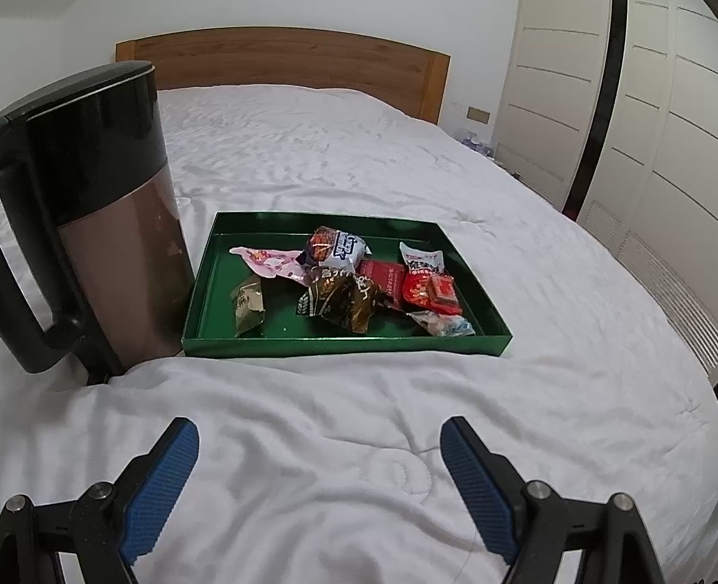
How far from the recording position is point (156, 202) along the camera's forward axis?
196 mm

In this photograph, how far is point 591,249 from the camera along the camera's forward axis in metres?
0.626

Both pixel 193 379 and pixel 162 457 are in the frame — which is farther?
pixel 193 379

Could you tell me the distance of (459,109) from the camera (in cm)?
185.6

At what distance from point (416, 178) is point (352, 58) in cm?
128.0

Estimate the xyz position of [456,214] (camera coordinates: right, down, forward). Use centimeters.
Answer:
(18.0, -14.3, 58.7)

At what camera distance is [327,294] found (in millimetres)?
281

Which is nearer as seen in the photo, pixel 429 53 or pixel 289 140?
pixel 289 140

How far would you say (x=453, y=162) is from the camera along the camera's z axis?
1.020 m

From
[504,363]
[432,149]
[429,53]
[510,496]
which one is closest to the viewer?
[510,496]

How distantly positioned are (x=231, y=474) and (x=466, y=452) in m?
0.149

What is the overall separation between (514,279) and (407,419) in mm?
296

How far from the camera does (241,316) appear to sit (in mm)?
280

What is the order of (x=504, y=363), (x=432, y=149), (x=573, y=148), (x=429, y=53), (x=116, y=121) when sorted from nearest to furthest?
1. (x=116, y=121)
2. (x=504, y=363)
3. (x=432, y=149)
4. (x=573, y=148)
5. (x=429, y=53)

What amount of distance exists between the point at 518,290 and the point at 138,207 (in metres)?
0.429

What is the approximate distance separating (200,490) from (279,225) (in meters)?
0.335

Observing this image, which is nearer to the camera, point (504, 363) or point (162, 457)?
point (162, 457)

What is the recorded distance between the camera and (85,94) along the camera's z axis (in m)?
0.107

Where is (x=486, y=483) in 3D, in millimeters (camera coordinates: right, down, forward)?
(35, 49, 74)

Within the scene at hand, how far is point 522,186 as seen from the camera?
92.6 cm

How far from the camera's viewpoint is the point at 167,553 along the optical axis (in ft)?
0.392

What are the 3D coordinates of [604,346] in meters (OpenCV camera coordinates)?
(0.333, 0.061, 0.358)

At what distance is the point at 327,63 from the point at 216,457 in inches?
73.99
